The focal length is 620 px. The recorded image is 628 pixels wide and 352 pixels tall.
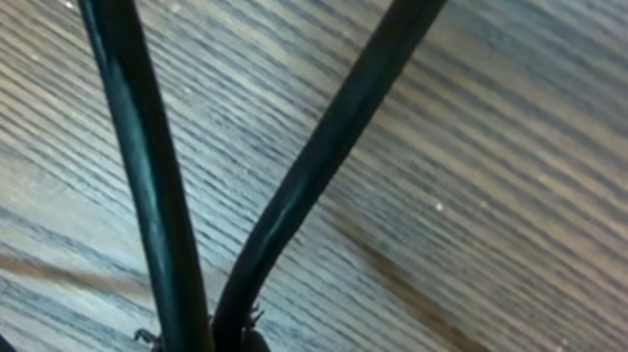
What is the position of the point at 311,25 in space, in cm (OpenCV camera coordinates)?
(-0.1, -3.1, 12.6)

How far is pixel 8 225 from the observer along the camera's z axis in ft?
0.508

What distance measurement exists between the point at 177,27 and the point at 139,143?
0.069 metres

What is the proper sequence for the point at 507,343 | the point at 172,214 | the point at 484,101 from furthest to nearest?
the point at 507,343 → the point at 484,101 → the point at 172,214

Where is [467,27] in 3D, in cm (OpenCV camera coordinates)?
(2.9, -2.9, 12.3)

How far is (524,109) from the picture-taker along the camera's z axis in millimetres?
128

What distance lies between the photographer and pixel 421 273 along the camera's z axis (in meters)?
0.145

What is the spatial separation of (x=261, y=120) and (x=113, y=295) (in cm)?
6.4

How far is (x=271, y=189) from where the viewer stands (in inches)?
5.59

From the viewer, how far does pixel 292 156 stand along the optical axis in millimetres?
138

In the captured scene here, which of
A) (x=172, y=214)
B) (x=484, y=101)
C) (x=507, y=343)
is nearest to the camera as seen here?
(x=172, y=214)

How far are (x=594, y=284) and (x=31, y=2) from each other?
13.8cm

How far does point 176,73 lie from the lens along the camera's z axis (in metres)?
0.134

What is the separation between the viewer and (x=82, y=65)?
136mm

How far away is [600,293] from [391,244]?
1.74 inches

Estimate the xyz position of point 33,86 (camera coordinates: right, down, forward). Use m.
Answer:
(-0.067, -0.021, 0.139)

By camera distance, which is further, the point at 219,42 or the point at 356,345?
the point at 356,345

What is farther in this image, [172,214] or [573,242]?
[573,242]

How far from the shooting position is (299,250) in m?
0.147

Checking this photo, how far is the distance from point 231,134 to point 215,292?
0.138 feet

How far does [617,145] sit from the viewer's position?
129mm

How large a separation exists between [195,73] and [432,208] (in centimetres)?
5.9

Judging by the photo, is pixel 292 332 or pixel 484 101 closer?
pixel 484 101
